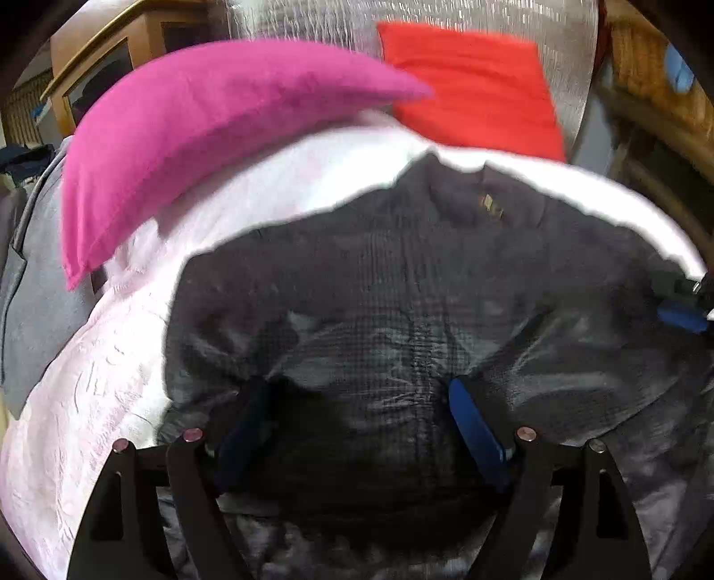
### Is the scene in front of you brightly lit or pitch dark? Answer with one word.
Bright

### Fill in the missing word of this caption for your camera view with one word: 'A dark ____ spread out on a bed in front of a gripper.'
Garment

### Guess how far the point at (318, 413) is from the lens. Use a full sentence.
The distance from the camera to the point at (318, 413) comes out to 0.111 metres.

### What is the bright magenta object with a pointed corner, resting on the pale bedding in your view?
It is a pillow.

